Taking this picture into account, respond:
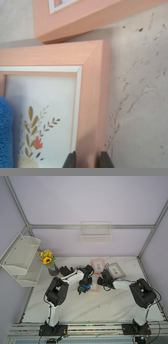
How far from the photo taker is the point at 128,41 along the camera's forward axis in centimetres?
10.3

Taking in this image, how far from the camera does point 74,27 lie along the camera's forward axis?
0.365ft

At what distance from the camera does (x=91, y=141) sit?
0.098 metres

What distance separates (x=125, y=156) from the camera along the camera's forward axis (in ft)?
0.322

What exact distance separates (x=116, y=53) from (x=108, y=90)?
0.091ft

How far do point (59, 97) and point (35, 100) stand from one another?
0.098 ft

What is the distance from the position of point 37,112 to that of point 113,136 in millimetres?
77

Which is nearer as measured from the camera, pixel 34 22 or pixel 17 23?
pixel 34 22

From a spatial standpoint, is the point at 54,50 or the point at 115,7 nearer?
the point at 115,7

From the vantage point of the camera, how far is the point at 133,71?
0.328 ft

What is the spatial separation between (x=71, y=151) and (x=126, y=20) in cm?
10.6

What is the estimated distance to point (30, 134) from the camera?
0.441 ft

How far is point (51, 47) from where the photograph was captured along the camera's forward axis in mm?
120

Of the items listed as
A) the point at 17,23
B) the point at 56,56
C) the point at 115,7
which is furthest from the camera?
the point at 17,23

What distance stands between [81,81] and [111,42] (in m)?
0.039

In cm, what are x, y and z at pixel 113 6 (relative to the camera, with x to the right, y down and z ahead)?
(2.1, -5.0, 9.3)

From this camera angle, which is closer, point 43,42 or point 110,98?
point 110,98

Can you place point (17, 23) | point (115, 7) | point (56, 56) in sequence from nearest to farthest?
1. point (115, 7)
2. point (56, 56)
3. point (17, 23)

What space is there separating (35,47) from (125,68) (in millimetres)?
85

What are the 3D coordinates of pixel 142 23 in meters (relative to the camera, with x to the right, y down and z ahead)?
(0.044, -0.042, 0.099)

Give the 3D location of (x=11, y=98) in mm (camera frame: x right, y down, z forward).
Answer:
(-82, 15, 153)

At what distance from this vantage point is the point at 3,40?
6.89 inches

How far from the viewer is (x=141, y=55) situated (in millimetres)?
98
